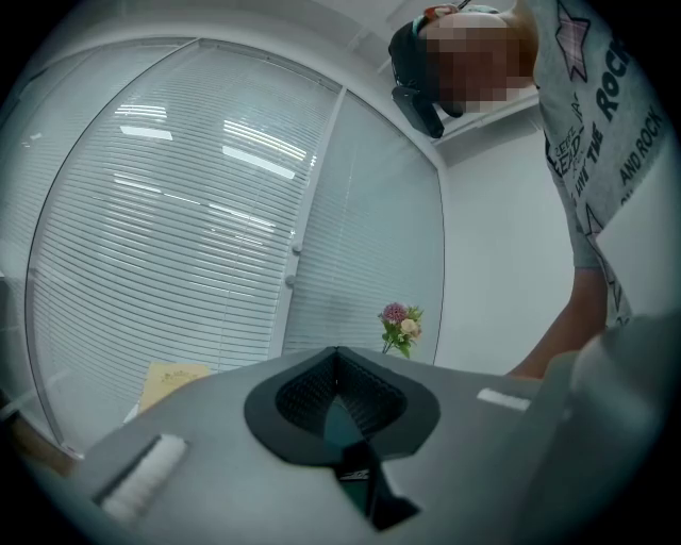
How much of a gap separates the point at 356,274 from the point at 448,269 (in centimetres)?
91.3

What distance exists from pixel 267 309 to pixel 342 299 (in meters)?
0.28

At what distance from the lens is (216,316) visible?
40.0 centimetres

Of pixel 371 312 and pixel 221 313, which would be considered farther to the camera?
pixel 371 312

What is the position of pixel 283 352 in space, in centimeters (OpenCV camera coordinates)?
(-18.7, 27.6, 48.9)

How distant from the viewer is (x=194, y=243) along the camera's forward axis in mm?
375

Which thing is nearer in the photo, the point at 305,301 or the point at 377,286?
the point at 305,301

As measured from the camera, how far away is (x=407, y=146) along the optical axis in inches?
40.85

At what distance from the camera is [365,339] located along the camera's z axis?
0.67m

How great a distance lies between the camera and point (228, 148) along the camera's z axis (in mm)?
419

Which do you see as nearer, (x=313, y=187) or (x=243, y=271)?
(x=243, y=271)

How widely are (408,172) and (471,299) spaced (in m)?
1.06

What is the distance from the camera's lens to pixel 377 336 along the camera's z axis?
709mm

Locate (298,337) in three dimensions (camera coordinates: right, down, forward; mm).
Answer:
(-141, 232, 522)

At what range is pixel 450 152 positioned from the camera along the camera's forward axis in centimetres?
148.6

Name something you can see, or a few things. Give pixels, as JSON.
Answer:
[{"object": "yellow sheet", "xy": [171, 382]}]

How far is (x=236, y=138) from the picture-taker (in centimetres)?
43.2

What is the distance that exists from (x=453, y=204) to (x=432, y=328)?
1.22 meters
